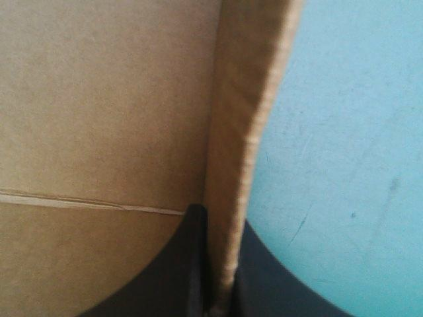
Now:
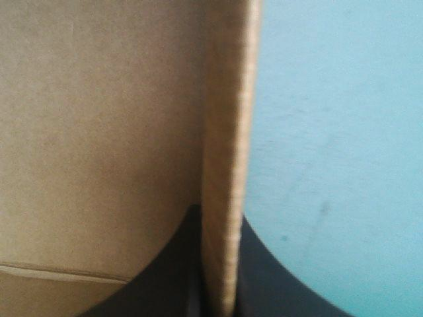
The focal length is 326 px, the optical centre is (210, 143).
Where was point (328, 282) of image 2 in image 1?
[401, 264]
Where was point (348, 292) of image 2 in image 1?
out of view
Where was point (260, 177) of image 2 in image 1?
[325, 153]
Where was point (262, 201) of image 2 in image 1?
[328, 178]
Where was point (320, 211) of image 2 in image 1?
[390, 187]
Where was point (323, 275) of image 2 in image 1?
[395, 256]
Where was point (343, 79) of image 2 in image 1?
[408, 52]
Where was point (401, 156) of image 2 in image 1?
out of view
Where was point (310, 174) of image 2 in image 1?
[378, 150]
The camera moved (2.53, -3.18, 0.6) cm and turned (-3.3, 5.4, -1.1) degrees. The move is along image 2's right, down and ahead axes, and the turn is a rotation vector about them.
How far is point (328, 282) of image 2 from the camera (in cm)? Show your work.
Same point in image 1: (401, 264)
Lens distortion: small
Without the rotation = (401, 264) rotated by (3.3, -5.4, 1.1) degrees = (357, 241)
Parallax in y = 241 - 282 = -41 px
Pixels from centre = 241 - 143 = 98 px
Depth = (focal length · move down - pixels from centre · move ahead) / parallax = (326 · (-3.18) - 98 · 0.6) / (-41) = (-1036.68 - 58.8) / (-41) = -1095.48 / (-41) = 26.7 cm
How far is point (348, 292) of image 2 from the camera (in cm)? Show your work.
Same point in image 1: out of view, so can't triangulate
Depth ≈ 26.5 cm
